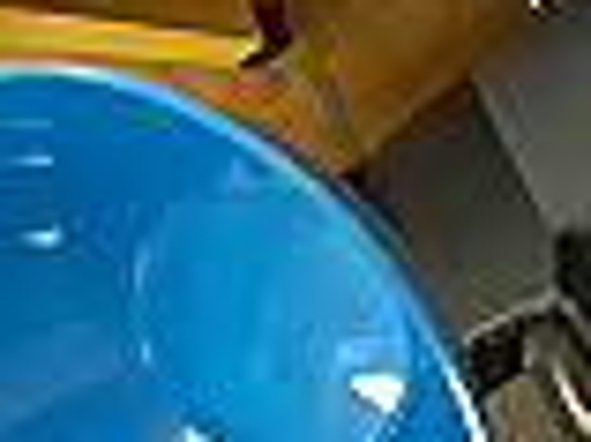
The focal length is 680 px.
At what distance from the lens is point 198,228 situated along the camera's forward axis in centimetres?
19.4

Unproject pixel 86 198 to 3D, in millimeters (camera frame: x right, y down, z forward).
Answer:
(-53, -6, 183)

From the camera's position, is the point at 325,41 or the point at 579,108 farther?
the point at 325,41

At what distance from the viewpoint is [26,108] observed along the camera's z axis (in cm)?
15.0

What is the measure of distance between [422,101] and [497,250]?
38.3cm

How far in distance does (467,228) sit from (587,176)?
142 millimetres

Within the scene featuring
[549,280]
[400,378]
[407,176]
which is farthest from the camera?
[407,176]

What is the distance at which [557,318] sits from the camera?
499 millimetres

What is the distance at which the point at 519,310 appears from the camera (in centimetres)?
59.7

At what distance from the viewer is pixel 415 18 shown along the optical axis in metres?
0.938

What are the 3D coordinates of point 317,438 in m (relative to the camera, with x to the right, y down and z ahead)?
(0.007, 0.061, 0.188)

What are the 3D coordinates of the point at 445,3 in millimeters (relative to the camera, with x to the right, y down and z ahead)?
(203, -292, 904)

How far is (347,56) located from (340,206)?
93.0cm

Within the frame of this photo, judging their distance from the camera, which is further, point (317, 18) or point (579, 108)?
point (317, 18)

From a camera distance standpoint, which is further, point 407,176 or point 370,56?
point 370,56

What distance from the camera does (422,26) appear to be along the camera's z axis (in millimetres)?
931

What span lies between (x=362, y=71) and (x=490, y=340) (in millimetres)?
519

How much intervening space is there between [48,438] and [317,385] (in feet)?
0.243

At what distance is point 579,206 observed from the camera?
1.733 ft

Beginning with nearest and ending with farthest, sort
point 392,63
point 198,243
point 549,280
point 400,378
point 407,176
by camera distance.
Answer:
point 400,378
point 198,243
point 549,280
point 407,176
point 392,63

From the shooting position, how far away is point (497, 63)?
58.2cm

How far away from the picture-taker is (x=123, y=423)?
0.199 meters

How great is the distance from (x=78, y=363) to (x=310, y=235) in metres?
0.076
